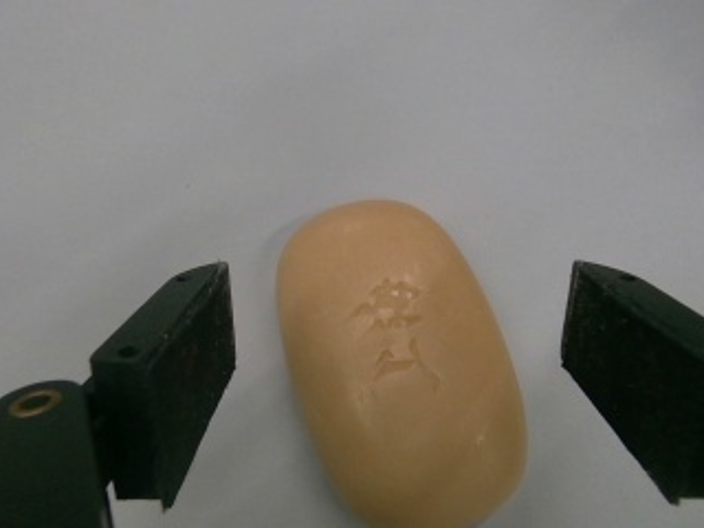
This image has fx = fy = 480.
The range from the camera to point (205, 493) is 0.13 m.
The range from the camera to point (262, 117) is 0.18 m.
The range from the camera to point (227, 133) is 0.18 m.
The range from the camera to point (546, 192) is 0.17 m.
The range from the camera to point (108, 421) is 0.07 m.
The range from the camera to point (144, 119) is 0.18 m.
